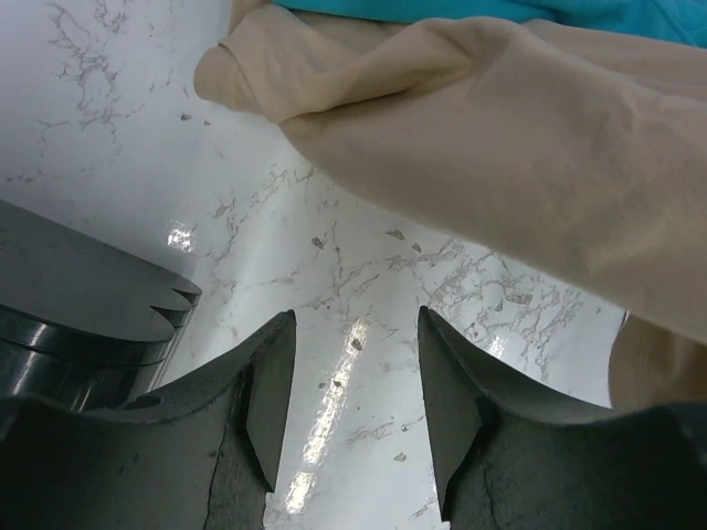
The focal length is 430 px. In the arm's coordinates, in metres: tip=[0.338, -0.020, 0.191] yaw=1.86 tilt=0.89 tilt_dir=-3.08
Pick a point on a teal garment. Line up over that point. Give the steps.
Teal garment: pixel (674, 21)
Where the gripper would land: (292, 286)
Offset right in the picture ≈ 0.256 m
Offset up in the picture ≈ 0.185 m
Picture right, in the arm's axes = (cos(yaw), sin(yaw)) = (cos(1.86), sin(1.86)) = (-0.285, 0.958)
Picture up, in the arm's axes = (-sin(yaw), cos(yaw)) = (-0.958, -0.285)
Move = offset right * picture right + offset up * picture up = 0.256 * (-0.285, 0.958) + 0.185 * (-0.958, -0.285) = (-0.250, 0.193) m
Target = tip + move = (0.338, -0.020) + (-0.250, 0.193) = (0.088, 0.173) m
Length of the move = sqrt((-0.250)^2 + 0.193^2) = 0.316 m
Already lined up (within 0.02 m)? 0.316 >= 0.02, so no
